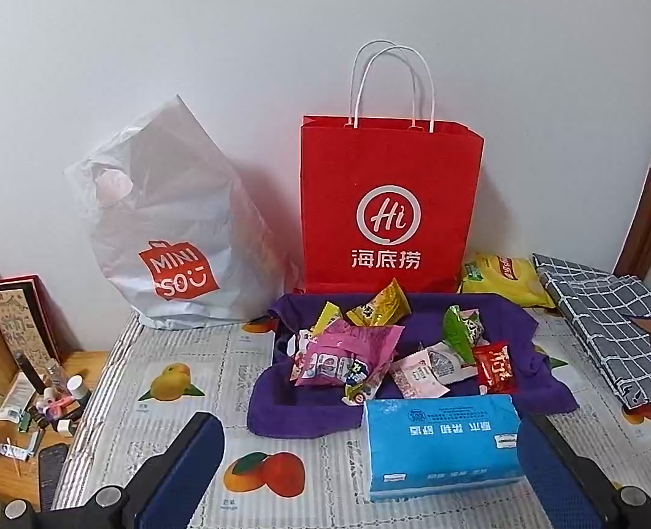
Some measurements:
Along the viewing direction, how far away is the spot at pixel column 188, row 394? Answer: Approx. 0.419 meters.
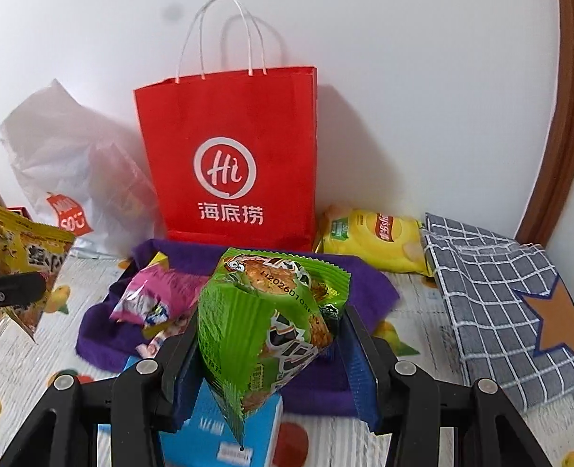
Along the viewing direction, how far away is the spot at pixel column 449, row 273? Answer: Approx. 0.337 meters.
